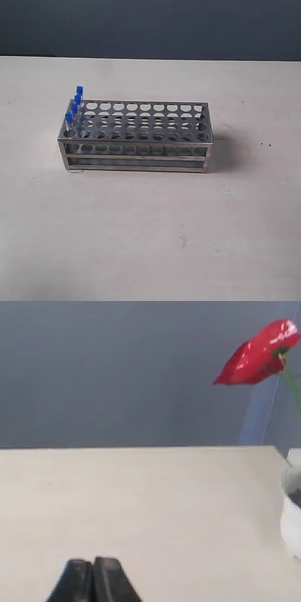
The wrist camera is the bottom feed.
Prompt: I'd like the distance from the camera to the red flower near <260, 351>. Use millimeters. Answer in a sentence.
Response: From the viewpoint of this photo, the red flower near <260, 351> is 643mm away.

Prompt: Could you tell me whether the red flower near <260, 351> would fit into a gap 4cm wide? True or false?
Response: False

